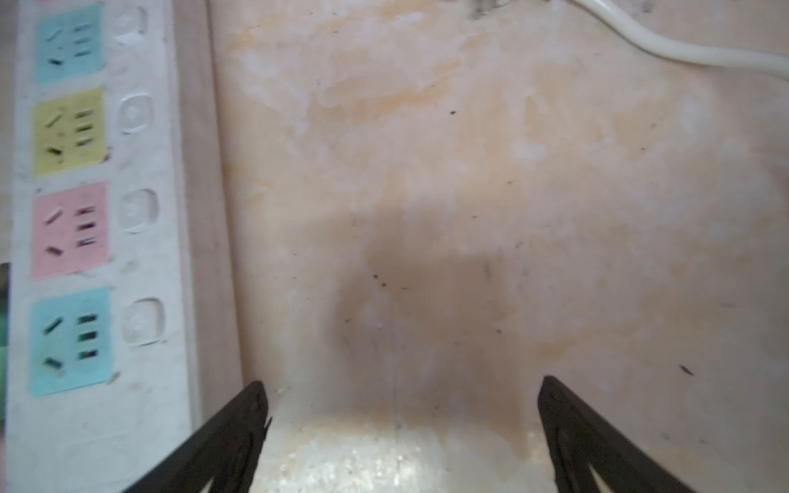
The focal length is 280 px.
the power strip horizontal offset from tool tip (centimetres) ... 10.3 to the left
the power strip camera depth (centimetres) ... 10.4
